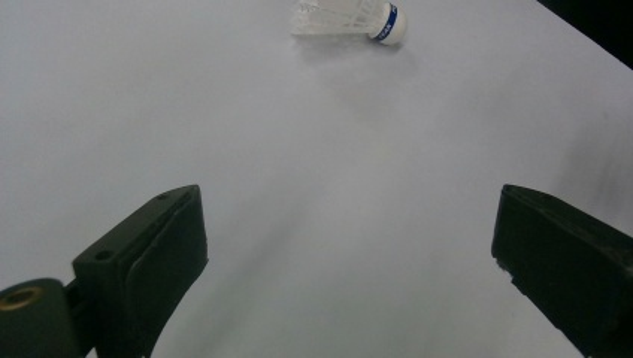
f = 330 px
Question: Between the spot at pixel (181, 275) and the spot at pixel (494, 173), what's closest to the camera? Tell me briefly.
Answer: The spot at pixel (181, 275), by the look of it.

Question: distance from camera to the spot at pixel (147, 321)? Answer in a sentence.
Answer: It's about 69 mm away.

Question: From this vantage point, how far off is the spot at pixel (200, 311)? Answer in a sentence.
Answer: I'd say 149 mm.

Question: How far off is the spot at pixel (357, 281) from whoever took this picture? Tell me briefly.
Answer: Looks like 171 mm.

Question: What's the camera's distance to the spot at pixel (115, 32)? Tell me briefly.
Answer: Close to 199 mm.

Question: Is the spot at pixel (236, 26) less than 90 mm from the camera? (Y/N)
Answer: N

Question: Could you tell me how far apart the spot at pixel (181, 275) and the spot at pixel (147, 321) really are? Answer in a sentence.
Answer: I get 15 mm.

